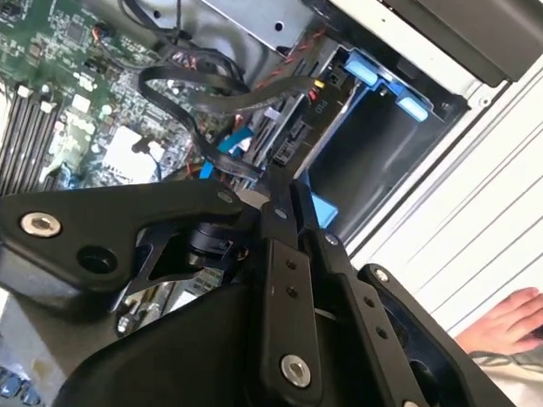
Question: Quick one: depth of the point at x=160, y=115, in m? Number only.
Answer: 0.330

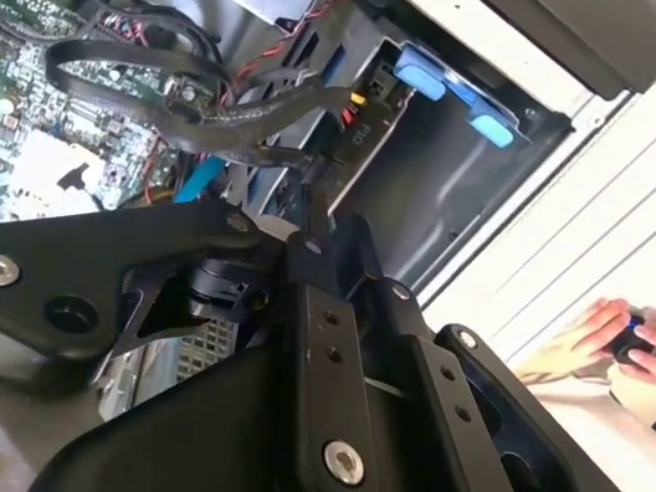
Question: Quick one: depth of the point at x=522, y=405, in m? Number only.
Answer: 0.102

